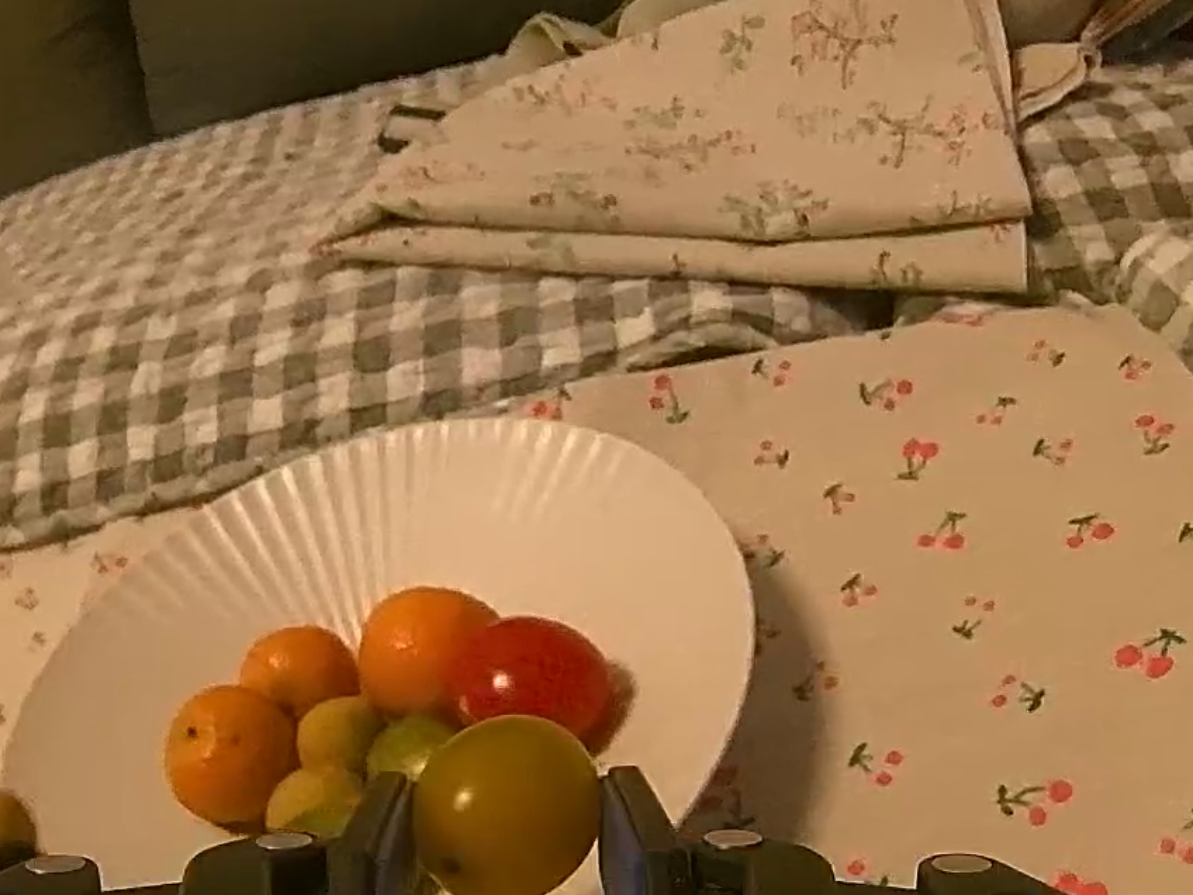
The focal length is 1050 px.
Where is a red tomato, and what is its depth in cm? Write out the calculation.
Location: (521, 664)
Opposite edges: (455, 664), (614, 686)
Span in the image = sqrt((614 - 455)^2 + (686 - 664)^2) = 161 px
Actual span: about 3.9 cm
Distance from the camera = focal length * actual span / span in the image = 1050 * 3.9 / 161 = 25.4 cm
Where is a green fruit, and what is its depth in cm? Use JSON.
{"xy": [341, 728], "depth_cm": 27.0}
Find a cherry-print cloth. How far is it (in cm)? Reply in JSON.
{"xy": [1053, 633], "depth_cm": 24.3}
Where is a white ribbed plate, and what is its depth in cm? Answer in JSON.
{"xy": [552, 518], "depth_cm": 31.4}
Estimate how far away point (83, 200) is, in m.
0.767
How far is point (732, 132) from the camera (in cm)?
46.4
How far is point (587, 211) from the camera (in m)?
0.409
